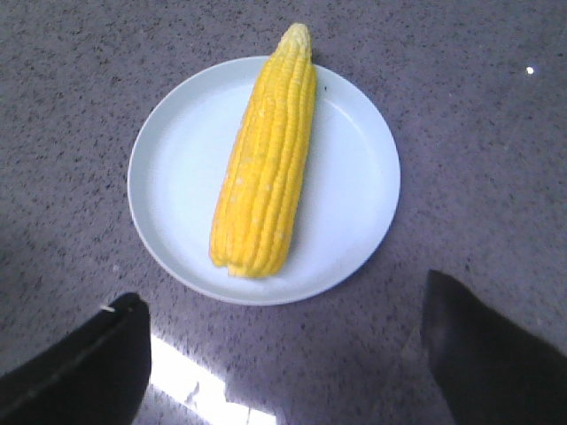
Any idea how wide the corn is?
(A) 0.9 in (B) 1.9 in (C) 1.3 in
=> B
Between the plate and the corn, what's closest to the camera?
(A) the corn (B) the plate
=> A
